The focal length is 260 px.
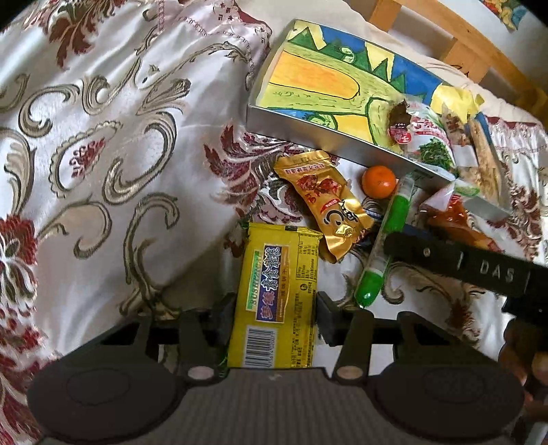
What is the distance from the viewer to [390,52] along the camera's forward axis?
0.301m

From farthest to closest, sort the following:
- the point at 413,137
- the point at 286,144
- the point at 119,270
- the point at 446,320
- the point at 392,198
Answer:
the point at 413,137
the point at 286,144
the point at 392,198
the point at 446,320
the point at 119,270

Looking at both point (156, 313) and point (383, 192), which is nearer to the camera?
point (156, 313)

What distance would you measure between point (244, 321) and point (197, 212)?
0.074 m

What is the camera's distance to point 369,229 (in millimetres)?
207

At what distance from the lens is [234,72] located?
206mm

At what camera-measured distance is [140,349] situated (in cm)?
6.5

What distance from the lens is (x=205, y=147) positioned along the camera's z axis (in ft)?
0.591

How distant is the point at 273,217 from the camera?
0.649 feet

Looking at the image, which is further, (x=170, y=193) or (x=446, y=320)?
(x=446, y=320)

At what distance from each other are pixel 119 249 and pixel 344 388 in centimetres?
13.1

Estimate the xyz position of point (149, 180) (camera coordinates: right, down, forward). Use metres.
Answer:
(-0.080, -0.036, 0.143)

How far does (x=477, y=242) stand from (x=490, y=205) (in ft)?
0.287

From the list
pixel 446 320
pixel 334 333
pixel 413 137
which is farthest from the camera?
pixel 413 137

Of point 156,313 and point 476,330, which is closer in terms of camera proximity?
point 156,313

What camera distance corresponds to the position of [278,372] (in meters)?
0.061

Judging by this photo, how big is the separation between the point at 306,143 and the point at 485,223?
259 mm

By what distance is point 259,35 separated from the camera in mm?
237

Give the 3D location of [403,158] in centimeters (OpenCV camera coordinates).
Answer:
(12.2, -7.6, 21.2)

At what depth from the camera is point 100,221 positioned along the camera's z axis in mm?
130

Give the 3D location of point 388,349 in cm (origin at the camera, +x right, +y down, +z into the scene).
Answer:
(8.0, 7.9, 15.4)

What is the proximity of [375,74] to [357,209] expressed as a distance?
0.261m

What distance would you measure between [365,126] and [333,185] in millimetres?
110
